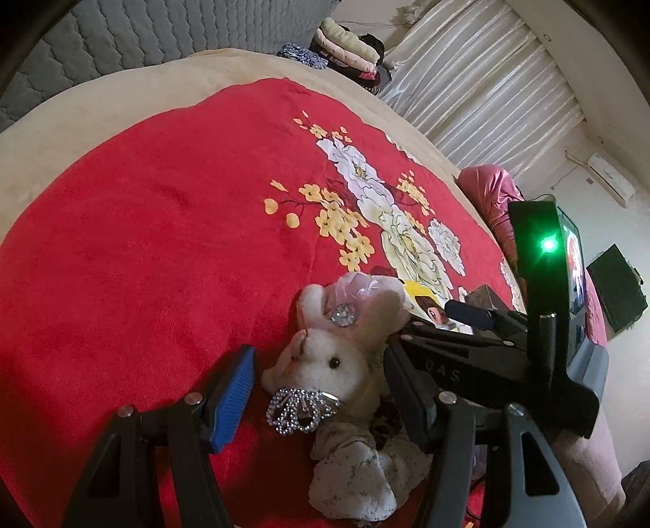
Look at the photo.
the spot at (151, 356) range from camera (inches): 3.6
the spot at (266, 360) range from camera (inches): 5.0
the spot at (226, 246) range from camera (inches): 5.7
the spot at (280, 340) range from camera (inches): 5.4
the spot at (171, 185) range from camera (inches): 5.5
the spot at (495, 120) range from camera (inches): 72.4
